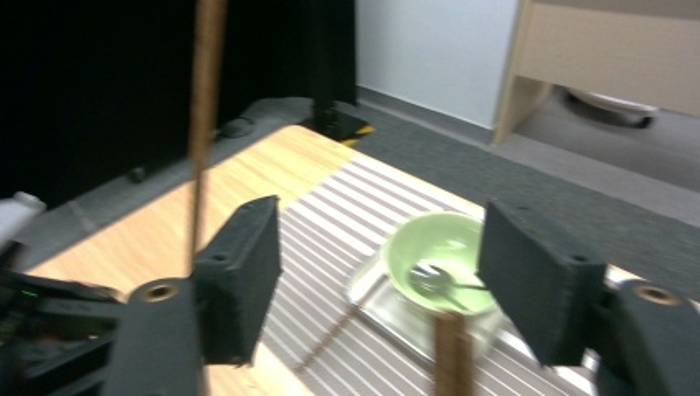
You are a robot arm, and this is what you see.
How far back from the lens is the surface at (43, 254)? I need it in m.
About 1.25 m.
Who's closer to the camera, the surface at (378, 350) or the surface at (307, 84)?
The surface at (378, 350).
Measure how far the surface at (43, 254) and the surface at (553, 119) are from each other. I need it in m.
About 2.16 m.
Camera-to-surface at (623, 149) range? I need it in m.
About 1.47 m.
